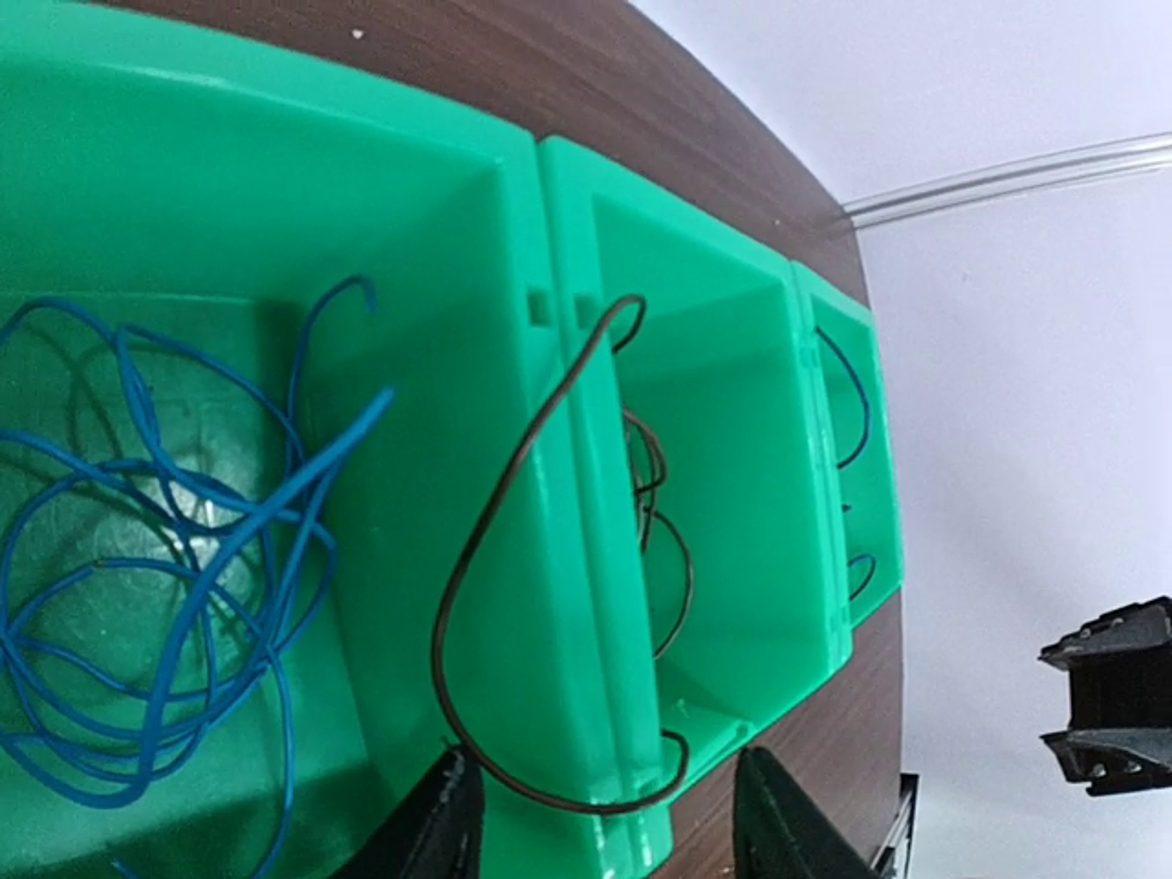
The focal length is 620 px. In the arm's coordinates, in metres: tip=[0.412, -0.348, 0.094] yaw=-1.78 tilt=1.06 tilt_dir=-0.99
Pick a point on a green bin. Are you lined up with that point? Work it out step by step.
Green bin: at (196, 178)
Where the gripper would land if lowered straight down: (592, 773)
Offset right in the picture ≈ -0.073 m
Offset up in the picture ≈ 0.087 m
Picture right, in the arm's axes = (cos(yaw), sin(yaw)) = (cos(-1.78), sin(-1.78)) = (-0.208, -0.978)
Picture up, in the arm's axes = (-sin(yaw), cos(yaw)) = (0.978, -0.208)
Move = offset right × picture right + offset up × picture up = -0.073 × (-0.208, -0.978) + 0.087 × (0.978, -0.208) = (0.100, 0.053) m
Target = tip + move = (0.412, -0.348) + (0.100, 0.053) = (0.512, -0.295) m
Length of the move = √(0.100² + 0.053²) = 0.113 m
Lined up (within 0.02 m)? 0.113 ≥ 0.02, so no
